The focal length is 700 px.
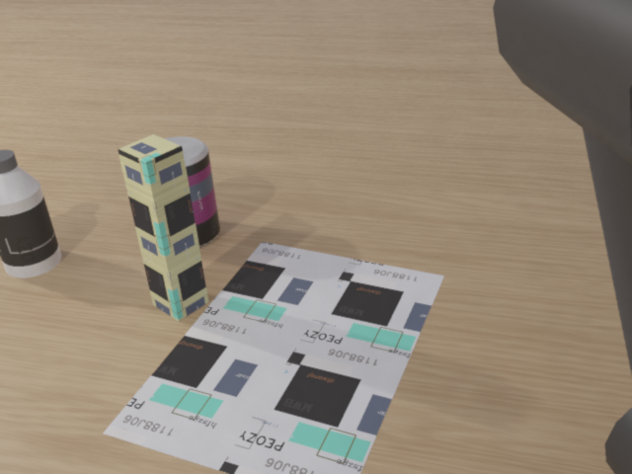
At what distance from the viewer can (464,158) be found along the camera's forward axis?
0.95 metres

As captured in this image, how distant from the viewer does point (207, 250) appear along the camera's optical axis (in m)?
0.79

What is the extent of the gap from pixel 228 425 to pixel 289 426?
0.05 meters

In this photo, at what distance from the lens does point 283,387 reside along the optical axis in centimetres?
60.6

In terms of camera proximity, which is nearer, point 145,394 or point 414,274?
point 145,394

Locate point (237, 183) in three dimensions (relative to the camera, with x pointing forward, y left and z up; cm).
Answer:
(92.2, 10.3, 7.1)

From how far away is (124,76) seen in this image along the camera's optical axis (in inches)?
50.80

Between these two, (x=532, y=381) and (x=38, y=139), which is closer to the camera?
(x=532, y=381)

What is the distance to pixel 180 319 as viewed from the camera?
68.8 centimetres

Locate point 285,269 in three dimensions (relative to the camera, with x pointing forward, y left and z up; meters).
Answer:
(0.753, 0.032, -0.034)

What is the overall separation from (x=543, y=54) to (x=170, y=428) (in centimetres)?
44.8

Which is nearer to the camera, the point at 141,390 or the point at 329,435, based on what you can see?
the point at 329,435

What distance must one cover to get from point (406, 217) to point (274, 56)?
632 millimetres

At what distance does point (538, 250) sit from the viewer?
0.76m

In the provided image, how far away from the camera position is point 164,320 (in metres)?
0.69

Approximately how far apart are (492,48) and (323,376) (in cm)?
90.2

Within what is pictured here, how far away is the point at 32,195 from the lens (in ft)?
2.40
